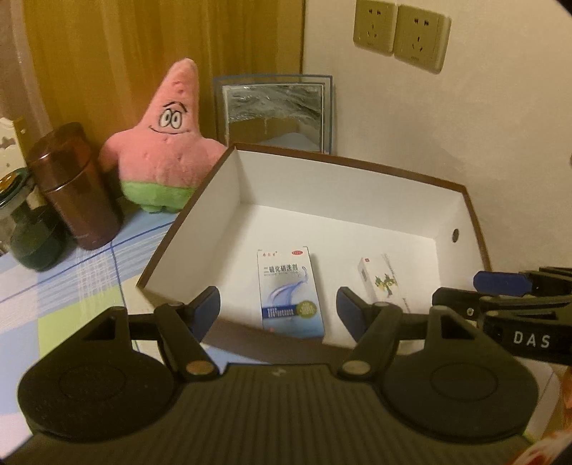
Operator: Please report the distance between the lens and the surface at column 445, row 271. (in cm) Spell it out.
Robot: Thirty-three centimetres.
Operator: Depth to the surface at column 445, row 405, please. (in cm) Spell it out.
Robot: Four centimetres.
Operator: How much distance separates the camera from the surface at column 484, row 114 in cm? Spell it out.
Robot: Twenty-four centimetres.
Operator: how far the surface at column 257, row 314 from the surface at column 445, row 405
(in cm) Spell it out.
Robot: Twenty-nine centimetres.
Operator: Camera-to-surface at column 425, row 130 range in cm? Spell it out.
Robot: Thirty-four centimetres.
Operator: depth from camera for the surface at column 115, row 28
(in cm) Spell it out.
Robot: Twenty-six centimetres.
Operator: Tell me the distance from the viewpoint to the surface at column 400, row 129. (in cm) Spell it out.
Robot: Thirty-eight centimetres.
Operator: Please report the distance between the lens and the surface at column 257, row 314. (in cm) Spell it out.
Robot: Thirty-one centimetres.
